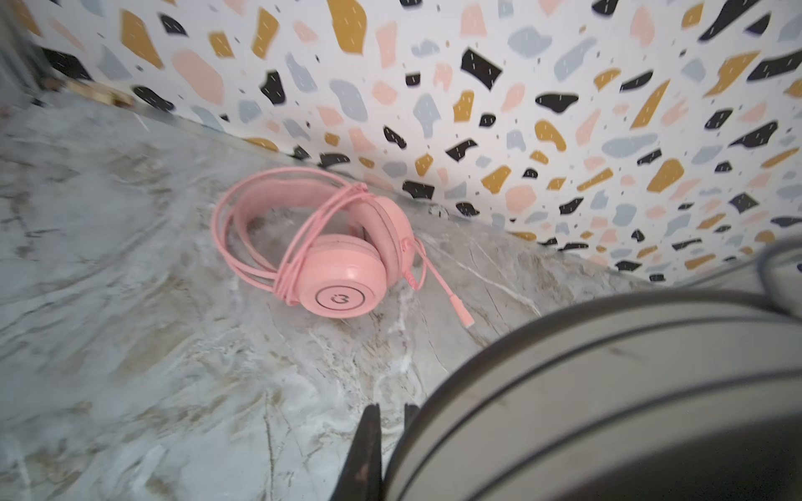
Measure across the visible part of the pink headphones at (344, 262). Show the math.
Actual size: about 14.2 cm
Endpoints: (328, 316), (367, 191)
Apparent size = sqrt((367 - 328)^2 + (316 - 191)^2) = 131 px
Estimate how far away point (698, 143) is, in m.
0.385
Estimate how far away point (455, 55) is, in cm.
32.4
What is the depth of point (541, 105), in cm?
36.3
